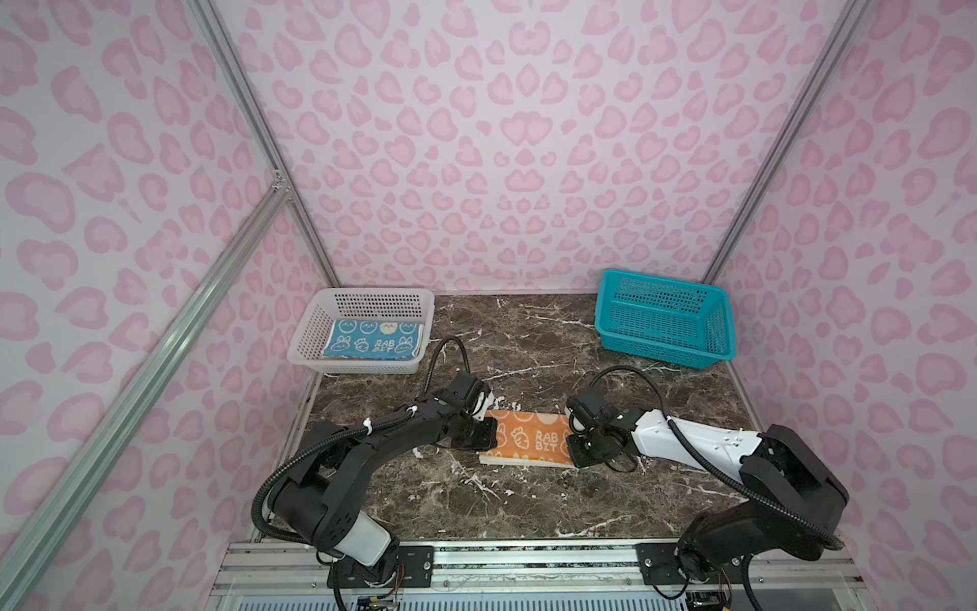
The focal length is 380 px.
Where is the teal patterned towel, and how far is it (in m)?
(346, 338), 1.071 m
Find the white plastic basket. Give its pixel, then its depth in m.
(376, 329), 1.087 m
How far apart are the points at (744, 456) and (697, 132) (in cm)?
76.5
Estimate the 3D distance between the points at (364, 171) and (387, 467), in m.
0.723
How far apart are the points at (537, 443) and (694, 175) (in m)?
0.780
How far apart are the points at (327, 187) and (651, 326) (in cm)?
98.3
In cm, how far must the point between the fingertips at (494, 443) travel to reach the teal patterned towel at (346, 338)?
51.9
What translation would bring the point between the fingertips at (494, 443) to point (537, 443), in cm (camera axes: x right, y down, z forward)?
9.9, 0.3, 1.0
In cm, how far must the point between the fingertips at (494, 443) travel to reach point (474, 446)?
10.6
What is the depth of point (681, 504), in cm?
82.4
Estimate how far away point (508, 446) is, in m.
0.887
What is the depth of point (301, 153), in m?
0.919
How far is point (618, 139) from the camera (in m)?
0.905
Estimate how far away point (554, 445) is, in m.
0.896
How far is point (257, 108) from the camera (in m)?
0.820
